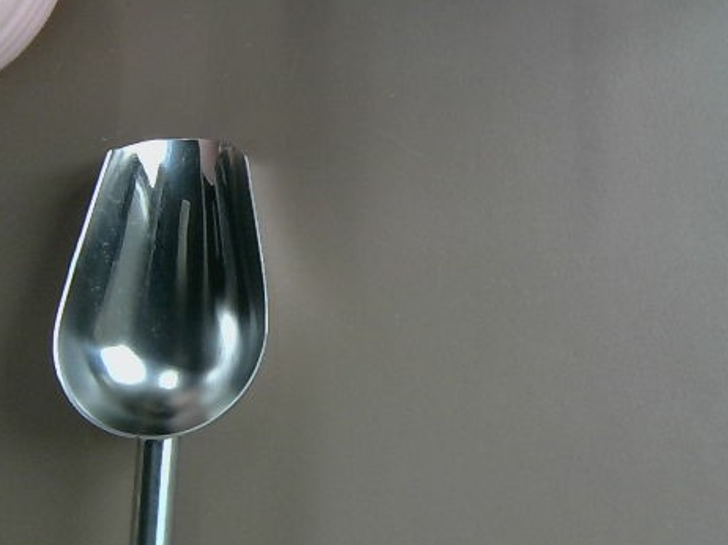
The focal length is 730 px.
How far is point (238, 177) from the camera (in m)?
0.358
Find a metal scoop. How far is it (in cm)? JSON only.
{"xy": [163, 293], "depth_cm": 35.5}
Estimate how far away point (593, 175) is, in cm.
38.1
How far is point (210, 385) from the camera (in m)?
0.347
